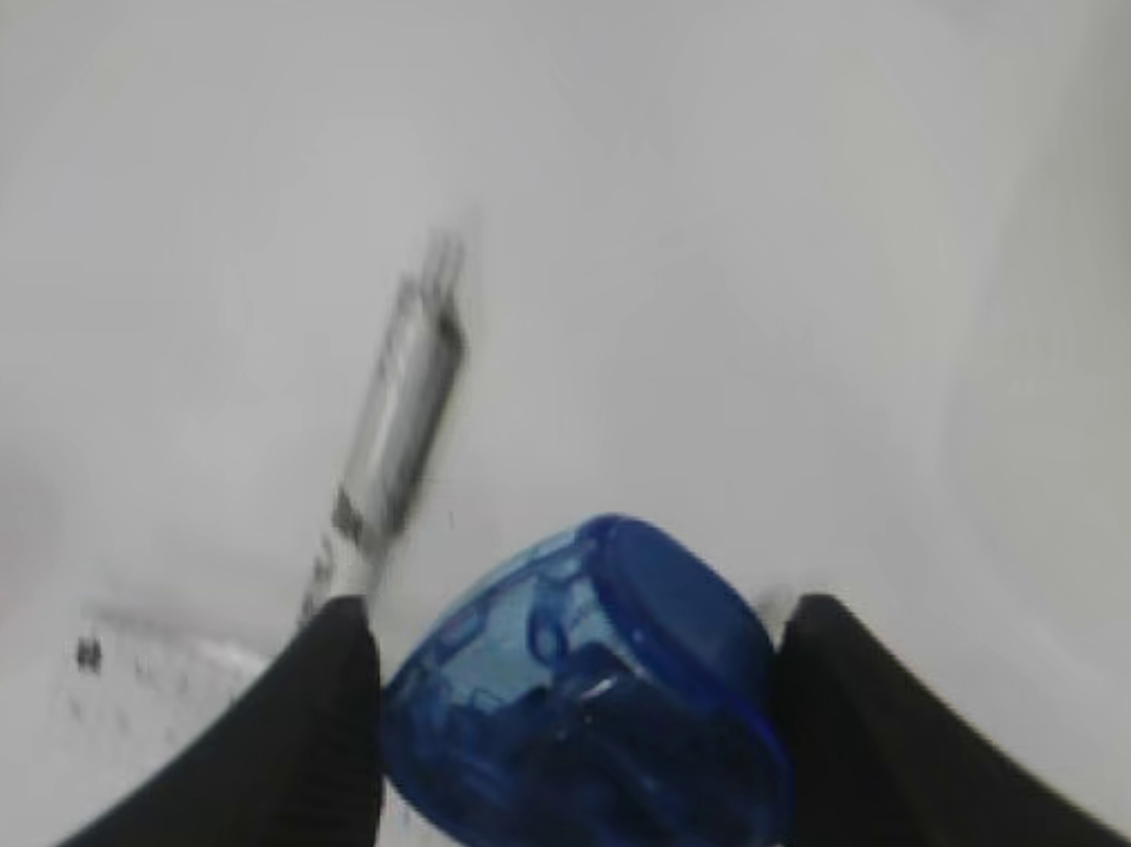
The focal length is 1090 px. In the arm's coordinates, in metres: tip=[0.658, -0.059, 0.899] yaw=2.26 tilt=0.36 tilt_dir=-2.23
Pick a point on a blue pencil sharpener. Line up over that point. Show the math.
Blue pencil sharpener: pixel (588, 707)
Spot straight below the gripper: (575, 627)
Offset right in the picture ≈ 0.002 m
Offset up in the picture ≈ -0.003 m
Picture right, in the arm's axes = (cos(yaw), sin(yaw)) = (cos(2.26), sin(2.26)) = (-0.636, 0.772)
Picture up, in the arm's axes = (-sin(yaw), cos(yaw)) = (-0.772, -0.636)
Move = offset right · picture right + offset up · picture up = 0.002 · (-0.636, 0.772) + (-0.003) · (-0.772, -0.636) = (0.001, 0.003) m
Target = tip + move = (0.658, -0.059) + (0.001, 0.003) = (0.659, -0.056) m
Length of the move = √(0.001² + 0.003²) = 0.003 m
Lined up before the move (within 0.02 m)? 0.003 < 0.02, so yes
